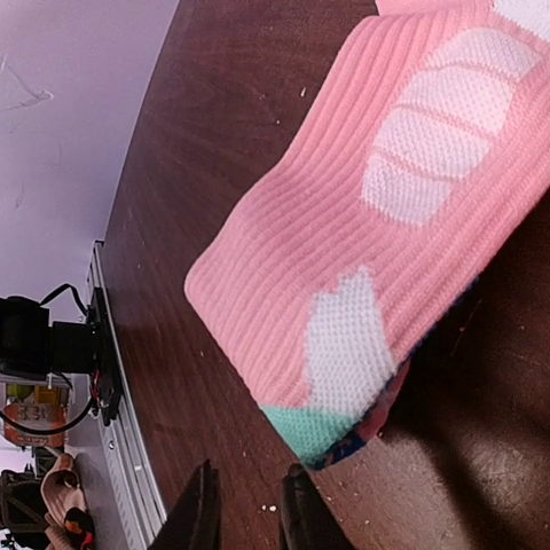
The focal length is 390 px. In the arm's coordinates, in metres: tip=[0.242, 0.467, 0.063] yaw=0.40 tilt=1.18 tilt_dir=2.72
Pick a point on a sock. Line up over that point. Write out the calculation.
Sock: pixel (452, 111)
Going straight down, the gripper lands at: (368, 458)
Error right in the picture: about 0.059 m
Error up in the picture: about 0.087 m
Picture right, in the arm's axes = (cos(yaw), sin(yaw)) = (cos(0.40), sin(0.40)) = (0.921, 0.389)
Picture up, in the arm's axes = (-sin(yaw), cos(yaw)) = (-0.389, 0.921)
Move = error right * picture right + error up * picture up = 0.059 * (0.921, 0.389) + 0.087 * (-0.389, 0.921) = (0.020, 0.103) m
Goal = tip + move = (0.242, 0.467) + (0.020, 0.103) = (0.262, 0.570) m
Length of the move = sqrt(0.020^2 + 0.103^2) = 0.105 m
Lined up already (within 0.02 m)? 0.105 >= 0.02, so no
